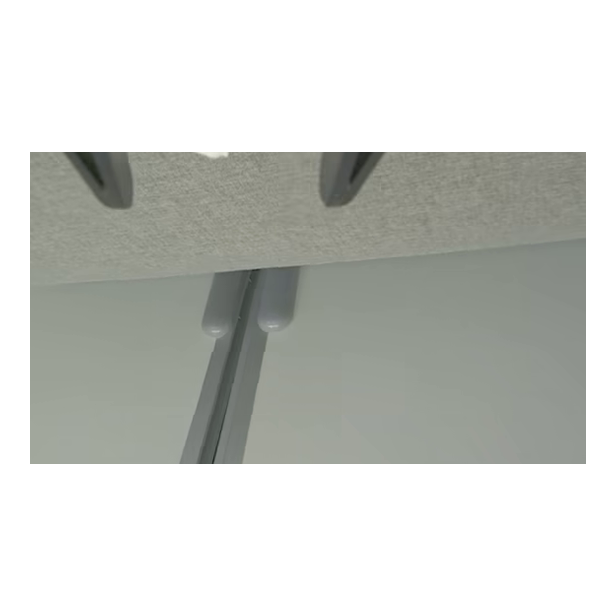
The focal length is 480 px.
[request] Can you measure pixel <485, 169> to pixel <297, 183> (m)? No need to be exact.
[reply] 0.06 m
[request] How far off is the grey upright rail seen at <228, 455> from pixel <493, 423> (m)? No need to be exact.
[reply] 0.23 m
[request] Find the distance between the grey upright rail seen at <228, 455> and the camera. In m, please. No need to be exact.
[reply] 0.48 m
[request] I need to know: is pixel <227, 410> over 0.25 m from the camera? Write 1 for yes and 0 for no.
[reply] 1
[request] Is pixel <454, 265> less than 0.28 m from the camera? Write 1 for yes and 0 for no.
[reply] 0
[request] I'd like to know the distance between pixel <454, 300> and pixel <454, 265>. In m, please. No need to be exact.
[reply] 0.04 m
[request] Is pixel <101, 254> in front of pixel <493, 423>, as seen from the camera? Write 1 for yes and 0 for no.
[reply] 1
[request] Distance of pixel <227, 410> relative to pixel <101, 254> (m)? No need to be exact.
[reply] 0.30 m
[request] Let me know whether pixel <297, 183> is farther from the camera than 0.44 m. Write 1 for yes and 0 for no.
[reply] 0
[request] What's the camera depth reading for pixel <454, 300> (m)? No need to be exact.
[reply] 0.50 m
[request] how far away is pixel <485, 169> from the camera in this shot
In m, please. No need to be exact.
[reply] 0.17 m
